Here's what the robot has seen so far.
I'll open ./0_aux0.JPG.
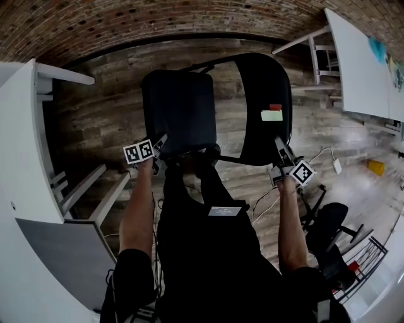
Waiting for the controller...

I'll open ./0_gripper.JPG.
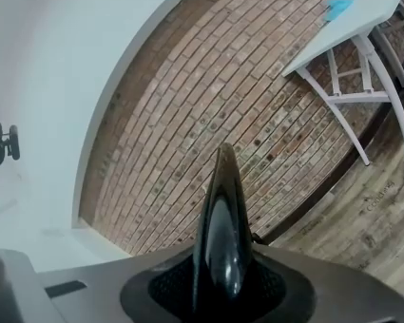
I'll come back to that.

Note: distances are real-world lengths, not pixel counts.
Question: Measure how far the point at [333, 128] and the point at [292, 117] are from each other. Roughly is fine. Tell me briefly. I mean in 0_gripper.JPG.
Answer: Somewhere around 275 mm.

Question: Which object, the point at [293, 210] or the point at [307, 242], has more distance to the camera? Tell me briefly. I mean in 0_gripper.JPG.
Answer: The point at [293, 210] lies farther out.

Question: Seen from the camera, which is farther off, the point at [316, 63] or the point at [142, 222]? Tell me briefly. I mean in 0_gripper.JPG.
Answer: The point at [142, 222] is the farther one.

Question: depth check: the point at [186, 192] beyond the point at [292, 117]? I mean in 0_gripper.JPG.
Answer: Yes

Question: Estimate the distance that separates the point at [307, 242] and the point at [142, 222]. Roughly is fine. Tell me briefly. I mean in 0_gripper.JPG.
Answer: That's roughly 1117 mm.

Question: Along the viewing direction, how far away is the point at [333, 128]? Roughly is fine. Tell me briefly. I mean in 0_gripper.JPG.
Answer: I'd estimate 612 mm.

